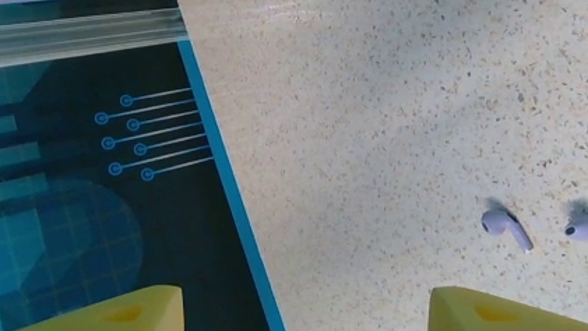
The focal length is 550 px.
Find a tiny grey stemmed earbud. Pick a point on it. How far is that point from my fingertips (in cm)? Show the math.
Where the fingertips would meet: pixel (309, 312), depth ≈ 9.3 cm
Tiny grey stemmed earbud: pixel (499, 221), depth ≈ 32.8 cm
Ahead = object depth − fingertip depth = 32.8 − 9.3 = 23.5 cm
Right of the fingertips ≈ 11.8 cm
Down from the fingertips ≈ 3.3 cm
Total distance = √(ahead² + right² + down²) = √(23.5² + 11.8² + 3.3²) = 26.5 cm
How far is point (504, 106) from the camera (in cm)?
32.1
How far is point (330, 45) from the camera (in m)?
0.465
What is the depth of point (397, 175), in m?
0.420
